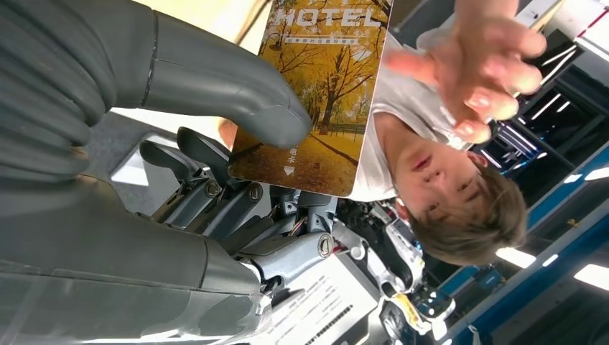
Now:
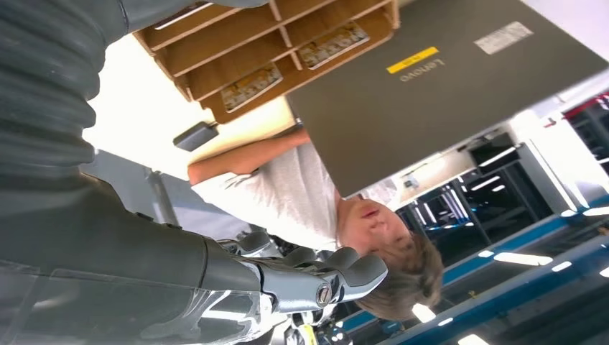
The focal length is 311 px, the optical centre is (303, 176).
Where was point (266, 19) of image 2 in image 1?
out of view
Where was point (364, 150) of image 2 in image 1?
out of view
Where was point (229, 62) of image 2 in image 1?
out of view
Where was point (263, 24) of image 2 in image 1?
out of view
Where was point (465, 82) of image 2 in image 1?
out of view
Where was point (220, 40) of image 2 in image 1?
out of view
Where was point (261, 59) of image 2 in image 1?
out of view
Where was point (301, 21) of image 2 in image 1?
out of view
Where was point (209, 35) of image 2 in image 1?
out of view
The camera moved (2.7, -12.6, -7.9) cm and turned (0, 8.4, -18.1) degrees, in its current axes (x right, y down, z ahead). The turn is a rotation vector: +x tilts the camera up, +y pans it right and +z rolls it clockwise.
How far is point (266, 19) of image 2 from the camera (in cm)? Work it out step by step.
Match in image 1: out of view, so can't triangulate
Estimated depth: about 23.3 cm
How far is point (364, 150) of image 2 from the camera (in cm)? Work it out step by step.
Match in image 1: out of view, so can't triangulate
Estimated depth: about 36.2 cm
